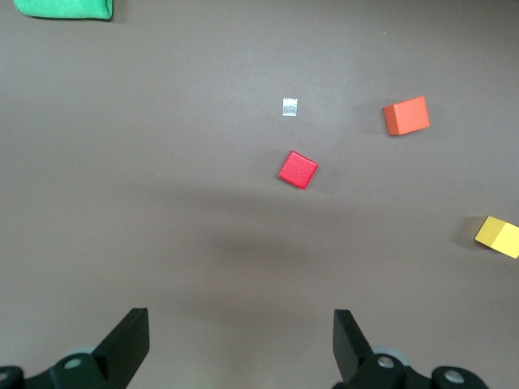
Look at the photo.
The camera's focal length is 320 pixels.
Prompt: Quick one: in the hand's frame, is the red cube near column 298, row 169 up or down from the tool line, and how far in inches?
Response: Up: 3.0 inches

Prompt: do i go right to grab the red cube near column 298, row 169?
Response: Yes

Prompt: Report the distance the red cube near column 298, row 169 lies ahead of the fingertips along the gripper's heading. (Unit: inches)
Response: 14.7 inches

